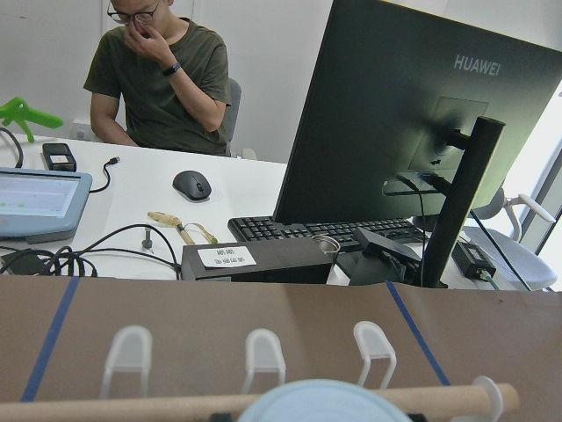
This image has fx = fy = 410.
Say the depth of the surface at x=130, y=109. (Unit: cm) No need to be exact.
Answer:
145 centimeters from the camera.
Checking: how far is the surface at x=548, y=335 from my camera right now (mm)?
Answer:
It's 544 millimeters away.
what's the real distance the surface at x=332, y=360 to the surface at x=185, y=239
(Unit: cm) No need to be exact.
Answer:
Close to 41 centimeters.
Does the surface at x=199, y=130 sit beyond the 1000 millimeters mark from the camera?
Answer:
Yes.
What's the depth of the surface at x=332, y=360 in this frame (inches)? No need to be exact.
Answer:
That's 17 inches.
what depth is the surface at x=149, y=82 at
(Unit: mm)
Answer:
Around 1366 millimeters.
